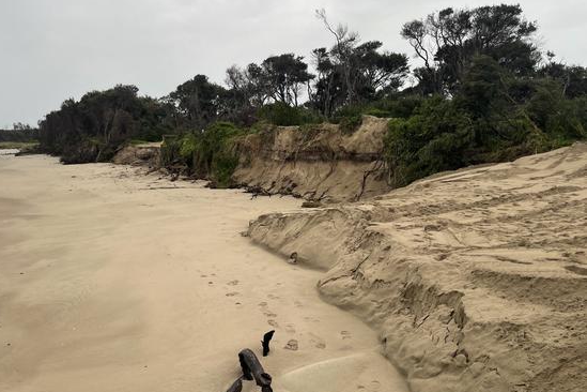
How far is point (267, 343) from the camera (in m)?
3.410
